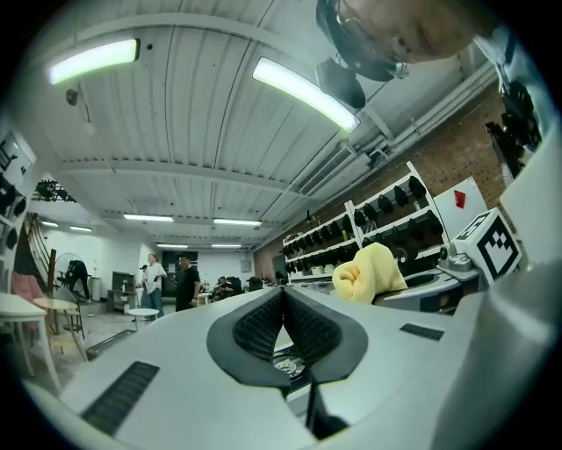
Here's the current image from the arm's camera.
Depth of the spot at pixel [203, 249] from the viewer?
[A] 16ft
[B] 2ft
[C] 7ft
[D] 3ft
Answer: [A] 16ft
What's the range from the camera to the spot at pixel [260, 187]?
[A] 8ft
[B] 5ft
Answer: [A] 8ft
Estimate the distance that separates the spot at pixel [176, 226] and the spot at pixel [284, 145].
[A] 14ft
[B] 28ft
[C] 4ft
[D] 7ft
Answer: [A] 14ft
